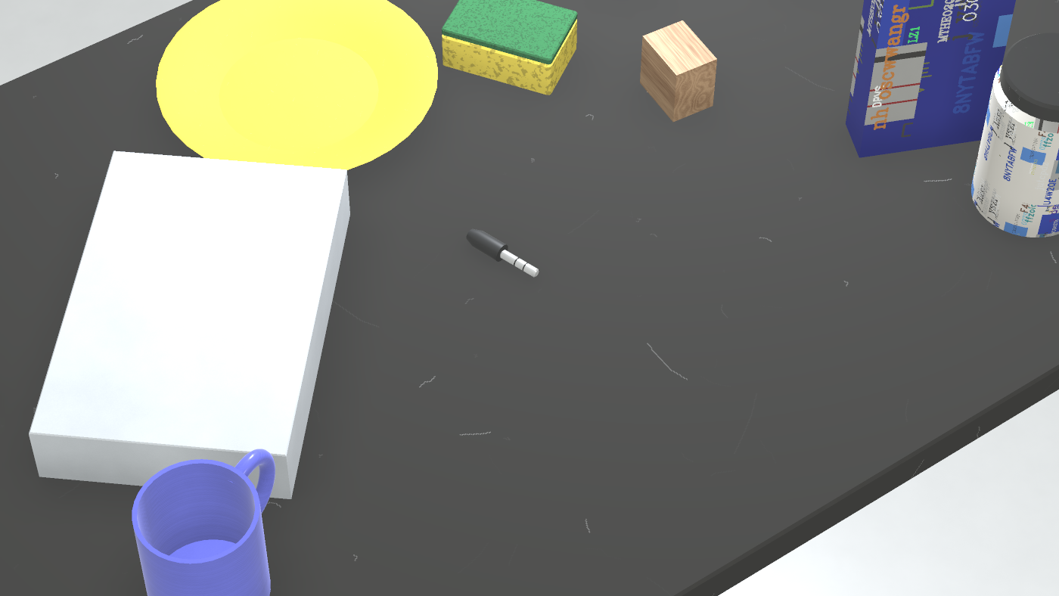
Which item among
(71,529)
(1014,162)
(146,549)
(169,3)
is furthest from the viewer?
(169,3)

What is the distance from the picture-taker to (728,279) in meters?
1.653

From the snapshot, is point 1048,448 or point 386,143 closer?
point 386,143

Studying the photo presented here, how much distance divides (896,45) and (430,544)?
47.1cm

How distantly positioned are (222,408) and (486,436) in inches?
6.78

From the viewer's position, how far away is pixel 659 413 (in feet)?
5.175

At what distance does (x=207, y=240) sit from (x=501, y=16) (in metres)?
0.300

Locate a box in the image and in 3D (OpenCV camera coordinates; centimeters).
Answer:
[194, 319], at (-21.7, 1.4, 156.6)

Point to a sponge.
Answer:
(510, 41)

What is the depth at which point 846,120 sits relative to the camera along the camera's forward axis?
1.744 meters

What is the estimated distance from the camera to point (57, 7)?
2958 mm

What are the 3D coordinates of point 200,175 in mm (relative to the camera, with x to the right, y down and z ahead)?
(-224, -84, 1649)

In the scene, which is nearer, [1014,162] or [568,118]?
[1014,162]

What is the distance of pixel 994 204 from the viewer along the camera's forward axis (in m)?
1.666

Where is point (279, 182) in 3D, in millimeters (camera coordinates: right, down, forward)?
(-170, -78, 1645)

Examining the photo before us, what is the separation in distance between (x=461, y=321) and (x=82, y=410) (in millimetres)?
264

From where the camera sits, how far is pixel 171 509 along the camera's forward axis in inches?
57.84

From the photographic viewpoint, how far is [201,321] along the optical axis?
5.135 ft

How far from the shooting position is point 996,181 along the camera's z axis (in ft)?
5.417
